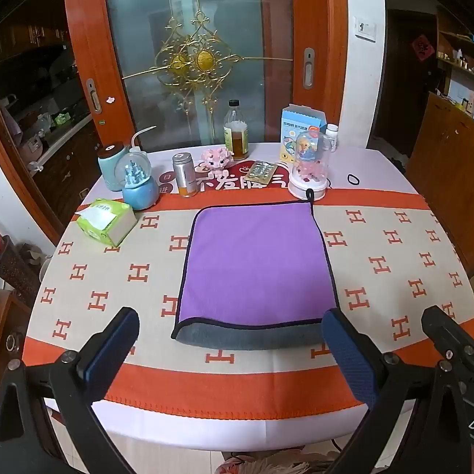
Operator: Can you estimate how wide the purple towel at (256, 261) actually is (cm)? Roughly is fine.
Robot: Approximately 29 centimeters.
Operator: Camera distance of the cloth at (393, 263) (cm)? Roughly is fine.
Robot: Approximately 41 centimeters.
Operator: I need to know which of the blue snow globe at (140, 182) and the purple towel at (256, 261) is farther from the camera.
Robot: The blue snow globe.
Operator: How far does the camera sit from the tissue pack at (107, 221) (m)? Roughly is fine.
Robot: Approximately 0.46 meters.
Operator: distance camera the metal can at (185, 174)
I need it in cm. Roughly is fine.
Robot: Approximately 54 centimeters.
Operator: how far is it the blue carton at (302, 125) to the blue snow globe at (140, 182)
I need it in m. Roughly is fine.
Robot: Approximately 0.47 meters.
